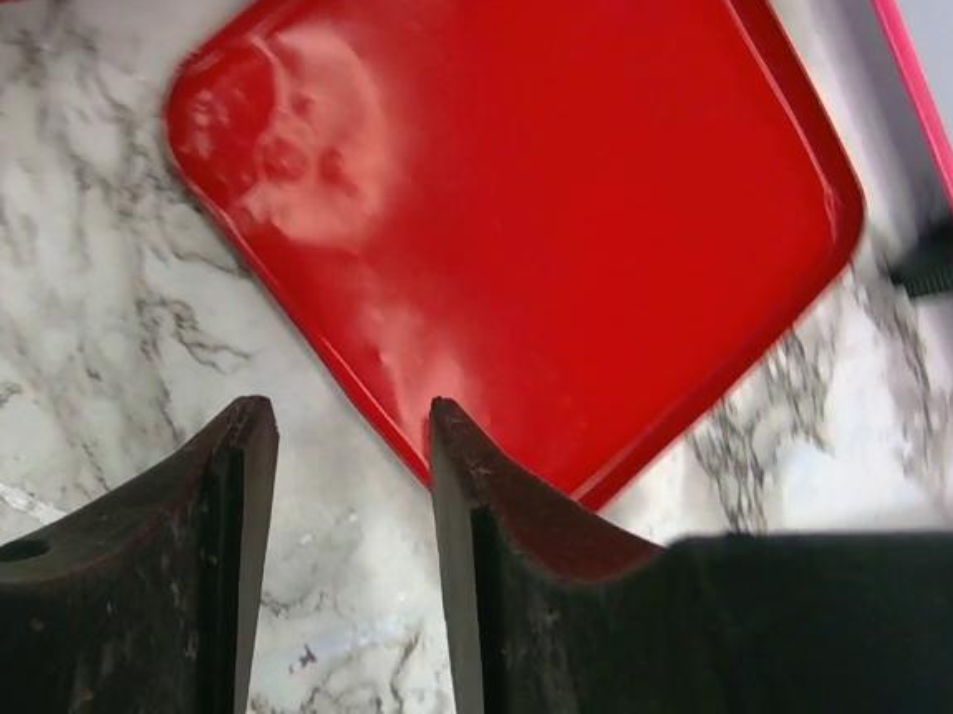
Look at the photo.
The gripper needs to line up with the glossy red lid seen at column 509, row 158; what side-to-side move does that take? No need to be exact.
2 in to the right
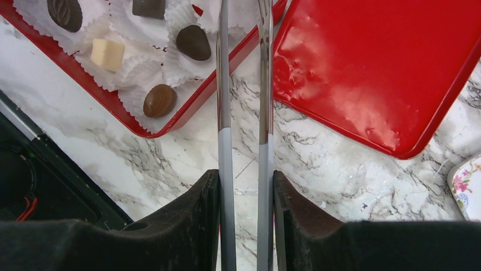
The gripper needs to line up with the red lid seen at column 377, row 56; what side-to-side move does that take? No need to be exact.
5 in to the right
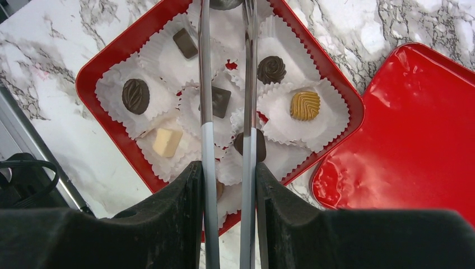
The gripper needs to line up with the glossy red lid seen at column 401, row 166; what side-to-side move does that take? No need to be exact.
7 in to the right
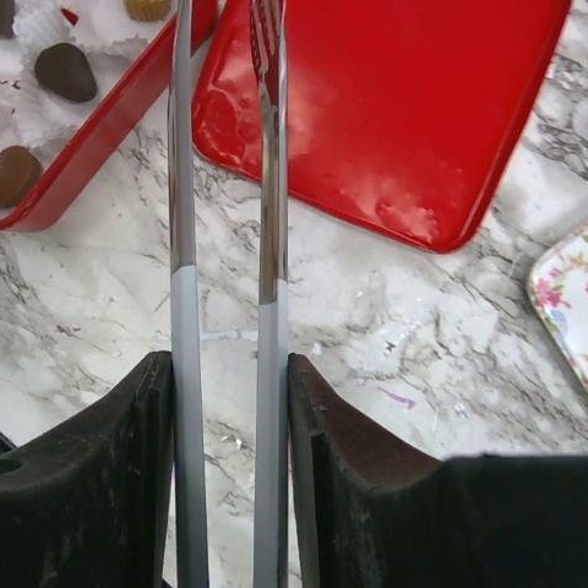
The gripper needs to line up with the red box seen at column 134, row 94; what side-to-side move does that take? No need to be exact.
2 in to the left
